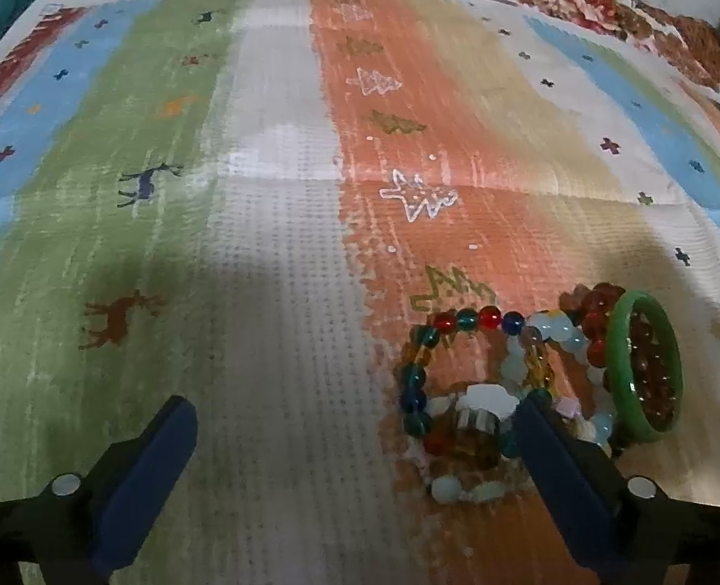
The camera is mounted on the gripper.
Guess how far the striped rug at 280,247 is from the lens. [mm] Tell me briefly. The range from the camera to the striped rug at 280,247 is 178 millimetres.
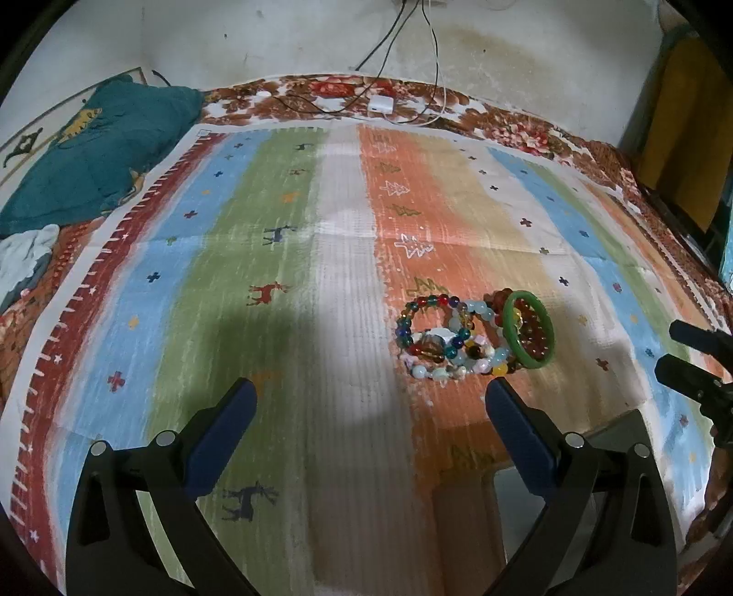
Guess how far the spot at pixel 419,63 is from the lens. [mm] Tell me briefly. The range from the camera to the spot at pixel 419,63 is 668 millimetres.
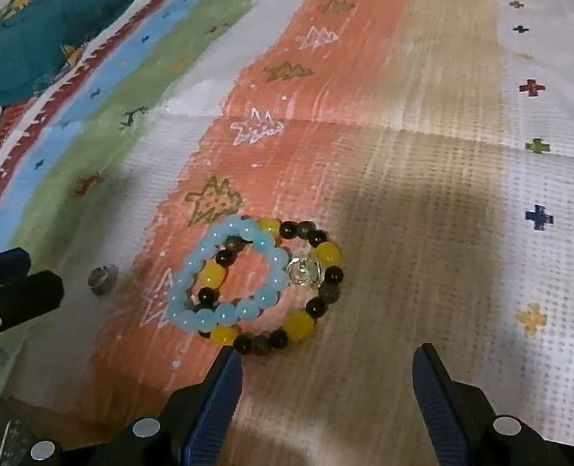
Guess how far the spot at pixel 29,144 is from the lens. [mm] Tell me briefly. The range from the camera to the spot at pixel 29,144 is 399 millimetres.
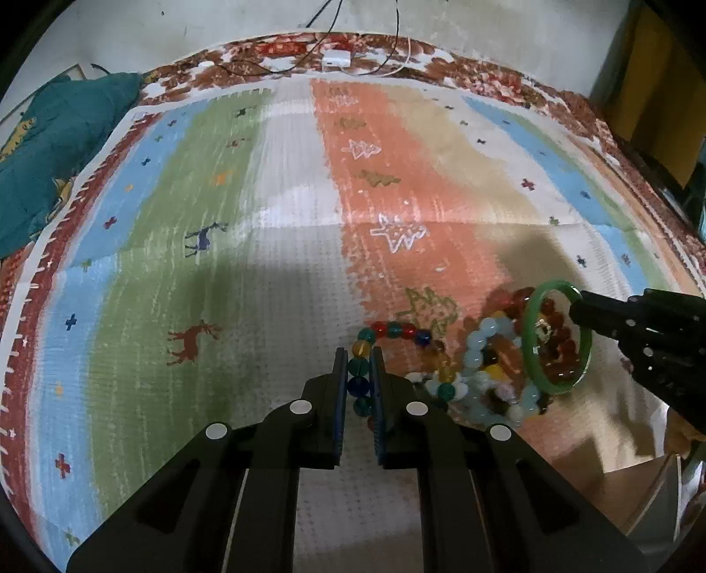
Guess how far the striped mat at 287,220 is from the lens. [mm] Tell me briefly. The range from the camera to the striped mat at 287,220 is 187 millimetres.
